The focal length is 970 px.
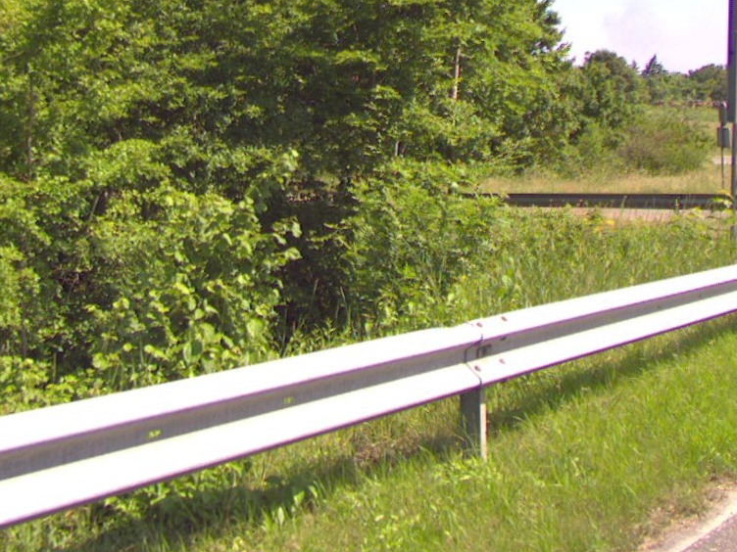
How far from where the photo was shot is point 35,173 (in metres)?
10.0

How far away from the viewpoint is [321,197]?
1680cm

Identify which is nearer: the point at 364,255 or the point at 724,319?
the point at 724,319

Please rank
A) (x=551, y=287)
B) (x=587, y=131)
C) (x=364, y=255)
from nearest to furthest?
(x=551, y=287) < (x=364, y=255) < (x=587, y=131)

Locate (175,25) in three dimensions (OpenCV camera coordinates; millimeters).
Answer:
(-2553, -3204, 12623)

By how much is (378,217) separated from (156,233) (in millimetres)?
3303

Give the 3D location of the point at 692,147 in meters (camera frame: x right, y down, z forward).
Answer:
(17.88, -7.24, 59.93)

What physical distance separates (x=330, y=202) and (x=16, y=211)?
7038 millimetres

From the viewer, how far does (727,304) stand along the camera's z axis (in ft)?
22.7

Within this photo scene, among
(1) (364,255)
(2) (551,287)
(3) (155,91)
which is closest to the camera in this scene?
(2) (551,287)

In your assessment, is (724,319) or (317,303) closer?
(724,319)

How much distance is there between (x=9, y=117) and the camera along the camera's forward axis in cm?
1029

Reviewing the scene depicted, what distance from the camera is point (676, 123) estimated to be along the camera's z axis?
64.1 m

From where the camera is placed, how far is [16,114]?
10182 millimetres

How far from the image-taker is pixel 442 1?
1493 cm

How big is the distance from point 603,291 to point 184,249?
294 centimetres

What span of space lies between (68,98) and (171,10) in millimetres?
1768

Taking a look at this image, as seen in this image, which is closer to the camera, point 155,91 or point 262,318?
point 155,91

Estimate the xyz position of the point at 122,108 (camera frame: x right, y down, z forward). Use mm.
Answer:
(-2830, -1847, 10915)

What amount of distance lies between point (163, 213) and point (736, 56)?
353 inches

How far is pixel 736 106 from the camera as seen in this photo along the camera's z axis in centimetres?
1553

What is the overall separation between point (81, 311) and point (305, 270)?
515 centimetres

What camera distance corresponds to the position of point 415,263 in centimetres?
1041
